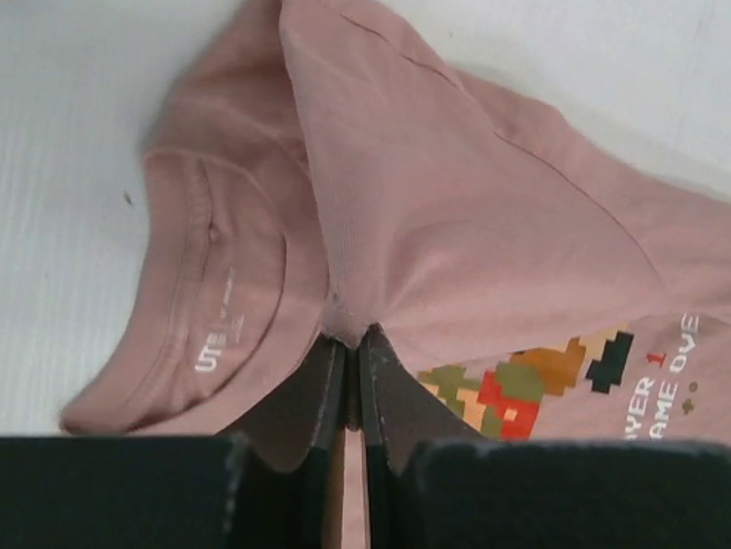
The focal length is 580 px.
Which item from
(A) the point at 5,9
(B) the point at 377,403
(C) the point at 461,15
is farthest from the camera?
(C) the point at 461,15

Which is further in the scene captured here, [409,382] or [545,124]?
[545,124]

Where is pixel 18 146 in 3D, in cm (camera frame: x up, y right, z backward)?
(5.5, -15.1, -24.4)

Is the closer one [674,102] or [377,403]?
[377,403]

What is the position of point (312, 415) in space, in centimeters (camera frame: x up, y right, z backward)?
(-2.1, -0.8, -8.6)

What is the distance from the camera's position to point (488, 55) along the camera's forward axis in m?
0.30

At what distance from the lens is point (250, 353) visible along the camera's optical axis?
0.29 meters

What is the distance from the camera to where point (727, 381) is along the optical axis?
38.8cm

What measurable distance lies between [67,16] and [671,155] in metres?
0.33

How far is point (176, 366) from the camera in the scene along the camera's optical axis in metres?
0.28

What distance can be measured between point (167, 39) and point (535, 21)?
7.34 inches

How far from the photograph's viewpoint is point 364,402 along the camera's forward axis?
0.09 m

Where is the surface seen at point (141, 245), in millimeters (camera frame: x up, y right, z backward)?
(13, -106, -268)

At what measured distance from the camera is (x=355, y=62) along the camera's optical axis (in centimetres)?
24.6

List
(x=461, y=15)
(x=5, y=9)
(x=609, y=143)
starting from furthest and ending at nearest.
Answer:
(x=609, y=143)
(x=461, y=15)
(x=5, y=9)

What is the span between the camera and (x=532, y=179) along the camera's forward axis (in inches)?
11.32

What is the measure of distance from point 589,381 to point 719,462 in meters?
0.35

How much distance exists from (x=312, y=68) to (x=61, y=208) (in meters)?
0.13

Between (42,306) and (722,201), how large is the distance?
38.8cm

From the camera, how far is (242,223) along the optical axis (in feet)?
0.91

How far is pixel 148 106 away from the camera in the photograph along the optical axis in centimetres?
25.7

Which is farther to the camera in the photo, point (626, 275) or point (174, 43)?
point (626, 275)

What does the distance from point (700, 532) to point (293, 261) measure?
264 millimetres
